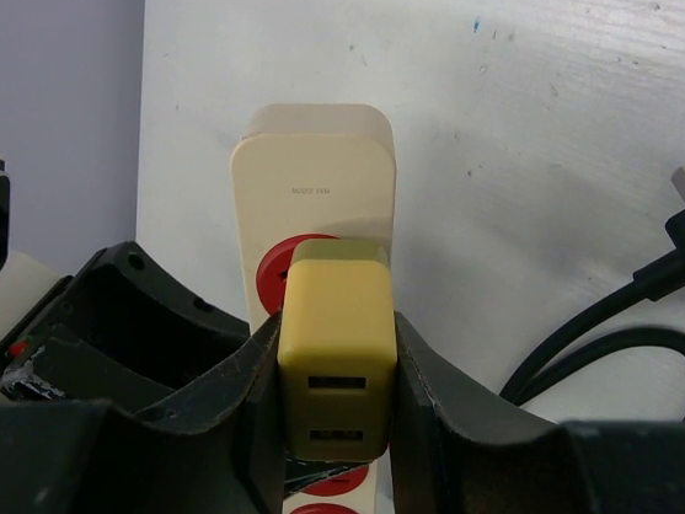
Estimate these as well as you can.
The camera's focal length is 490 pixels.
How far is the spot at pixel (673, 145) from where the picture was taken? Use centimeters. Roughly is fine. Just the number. 16
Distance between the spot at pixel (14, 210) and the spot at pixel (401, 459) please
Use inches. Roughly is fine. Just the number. 21
